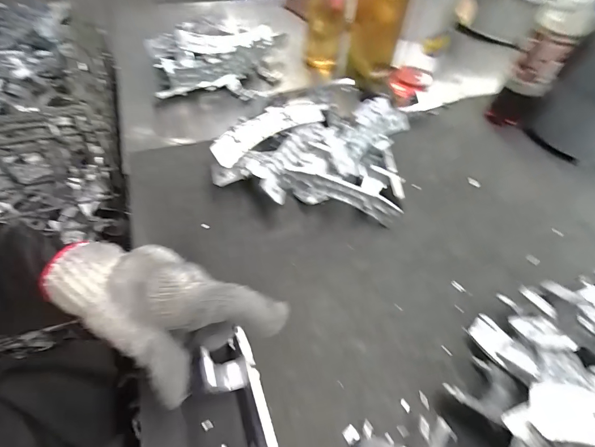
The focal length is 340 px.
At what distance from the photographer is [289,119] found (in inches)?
17.39

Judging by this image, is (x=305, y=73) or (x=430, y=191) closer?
(x=430, y=191)

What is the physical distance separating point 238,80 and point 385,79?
0.842 ft

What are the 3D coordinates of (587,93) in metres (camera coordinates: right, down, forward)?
(0.402, -0.180, 0.470)

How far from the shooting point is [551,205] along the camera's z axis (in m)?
0.472

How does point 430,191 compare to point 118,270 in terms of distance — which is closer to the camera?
point 118,270

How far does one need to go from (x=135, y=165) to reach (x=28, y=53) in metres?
0.560

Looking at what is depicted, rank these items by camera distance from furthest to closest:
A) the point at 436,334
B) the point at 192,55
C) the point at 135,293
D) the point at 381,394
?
the point at 192,55, the point at 436,334, the point at 381,394, the point at 135,293

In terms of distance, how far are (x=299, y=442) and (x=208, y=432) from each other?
78 millimetres

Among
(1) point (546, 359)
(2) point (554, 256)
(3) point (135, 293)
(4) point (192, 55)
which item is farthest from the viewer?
(4) point (192, 55)

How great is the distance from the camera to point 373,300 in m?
0.372

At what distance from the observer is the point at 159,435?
11.30 inches

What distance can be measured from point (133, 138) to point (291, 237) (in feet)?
0.923

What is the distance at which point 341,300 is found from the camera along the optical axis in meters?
0.369

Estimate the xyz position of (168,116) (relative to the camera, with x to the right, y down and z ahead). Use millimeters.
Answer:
(-203, -167, 531)

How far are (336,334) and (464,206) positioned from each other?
0.253 metres

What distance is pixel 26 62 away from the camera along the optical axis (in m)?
0.745

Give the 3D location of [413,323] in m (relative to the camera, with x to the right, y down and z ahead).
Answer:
(0.123, 0.106, 0.359)

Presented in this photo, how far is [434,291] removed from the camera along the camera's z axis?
38.2cm

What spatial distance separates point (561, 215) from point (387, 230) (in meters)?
0.253

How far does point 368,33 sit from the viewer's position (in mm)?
578

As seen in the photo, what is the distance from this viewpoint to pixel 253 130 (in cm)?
41.8

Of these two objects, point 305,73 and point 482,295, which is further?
point 305,73
